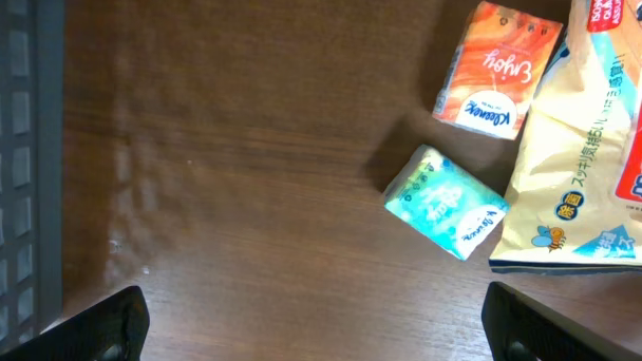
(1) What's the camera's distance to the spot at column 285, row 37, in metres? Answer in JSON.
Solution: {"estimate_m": 0.247}
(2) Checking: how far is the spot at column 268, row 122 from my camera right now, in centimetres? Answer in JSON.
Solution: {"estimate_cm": 26.2}
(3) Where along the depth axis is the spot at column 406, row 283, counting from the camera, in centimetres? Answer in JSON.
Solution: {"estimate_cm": 28.6}
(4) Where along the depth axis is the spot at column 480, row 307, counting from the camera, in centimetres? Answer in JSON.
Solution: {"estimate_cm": 28.7}
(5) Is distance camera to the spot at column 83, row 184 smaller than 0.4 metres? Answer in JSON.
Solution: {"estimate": true}
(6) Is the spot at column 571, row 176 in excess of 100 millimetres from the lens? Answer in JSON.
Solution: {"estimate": true}
